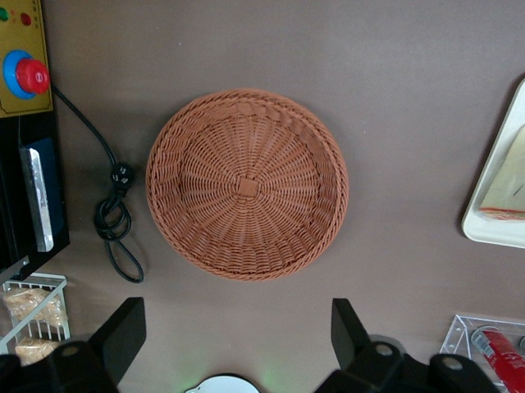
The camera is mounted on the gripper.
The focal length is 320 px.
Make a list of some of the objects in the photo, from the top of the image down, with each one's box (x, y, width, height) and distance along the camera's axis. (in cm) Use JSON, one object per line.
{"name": "white rectangular tray", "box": [462, 80, 63, 168], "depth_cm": 51.7}
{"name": "brown wicker basket", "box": [147, 89, 201, 192], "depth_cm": 49.8}
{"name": "white wire basket", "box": [0, 273, 70, 82], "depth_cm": 59.7}
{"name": "plastic-wrapped bread", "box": [2, 288, 65, 40], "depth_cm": 59.5}
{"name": "white wire basket", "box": [440, 315, 85, 78], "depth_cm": 60.8}
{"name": "red soda can", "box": [471, 326, 54, 67], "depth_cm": 53.8}
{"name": "plastic-wrapped bread", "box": [15, 337, 45, 29], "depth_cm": 62.6}

